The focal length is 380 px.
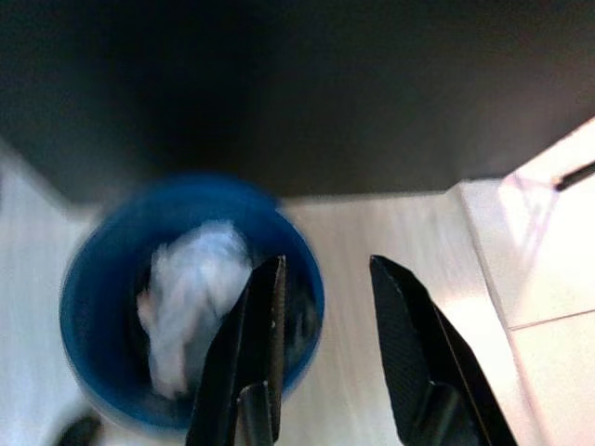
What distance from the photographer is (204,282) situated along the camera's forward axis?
0.549 metres

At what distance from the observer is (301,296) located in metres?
0.480

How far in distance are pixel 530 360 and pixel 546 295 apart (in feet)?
0.515

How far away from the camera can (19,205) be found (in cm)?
69.9

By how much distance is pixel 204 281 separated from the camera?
1.801ft

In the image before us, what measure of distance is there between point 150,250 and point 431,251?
1.918 feet

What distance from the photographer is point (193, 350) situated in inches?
20.40

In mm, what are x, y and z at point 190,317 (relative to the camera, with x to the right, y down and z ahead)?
(-151, 140, 530)

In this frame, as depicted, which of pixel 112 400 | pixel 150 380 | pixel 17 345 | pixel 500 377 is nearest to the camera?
pixel 112 400

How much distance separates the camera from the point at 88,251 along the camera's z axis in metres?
0.431

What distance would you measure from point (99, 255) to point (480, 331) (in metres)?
0.732

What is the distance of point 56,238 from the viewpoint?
694 millimetres

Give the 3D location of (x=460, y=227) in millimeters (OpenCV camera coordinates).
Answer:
(377, 23, 874)

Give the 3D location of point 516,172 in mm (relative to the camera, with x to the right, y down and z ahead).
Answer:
(558, -114, 959)

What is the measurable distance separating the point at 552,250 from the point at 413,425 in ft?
3.308

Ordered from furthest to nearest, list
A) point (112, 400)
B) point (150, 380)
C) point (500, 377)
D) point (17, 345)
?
point (500, 377) → point (17, 345) → point (150, 380) → point (112, 400)

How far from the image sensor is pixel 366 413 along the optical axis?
683 mm

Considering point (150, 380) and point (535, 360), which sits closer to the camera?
point (150, 380)

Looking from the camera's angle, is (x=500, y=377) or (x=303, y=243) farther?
(x=500, y=377)

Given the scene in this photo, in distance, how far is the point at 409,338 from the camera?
3.18 inches

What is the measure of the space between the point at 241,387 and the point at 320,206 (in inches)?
29.83

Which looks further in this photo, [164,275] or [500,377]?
[500,377]

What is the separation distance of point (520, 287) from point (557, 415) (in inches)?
10.16
